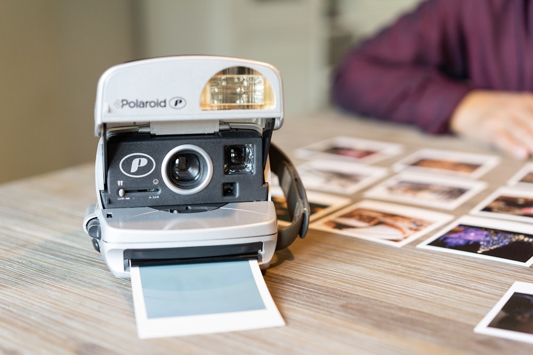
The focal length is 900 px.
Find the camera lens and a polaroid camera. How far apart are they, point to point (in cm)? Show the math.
Camera lens: at (187, 169), depth ≈ 65.1 cm
Polaroid camera: at (191, 163), depth ≈ 65.0 cm
Difference in the image plane ≈ 0.5 cm
Depth difference = 65.1 - 65.0 = 0.1 cm
Distance = sqrt(difference in the image plane^2 + depth difference^2) = sqrt(0.5^2 + 0.1^2) = 0.5 cm
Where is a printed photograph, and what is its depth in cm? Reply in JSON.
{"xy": [201, 298], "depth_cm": 59.3}
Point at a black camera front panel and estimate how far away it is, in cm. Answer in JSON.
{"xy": [183, 169], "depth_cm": 65.0}
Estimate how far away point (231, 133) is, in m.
0.65
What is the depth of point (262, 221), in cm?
62.2
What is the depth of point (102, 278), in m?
0.63
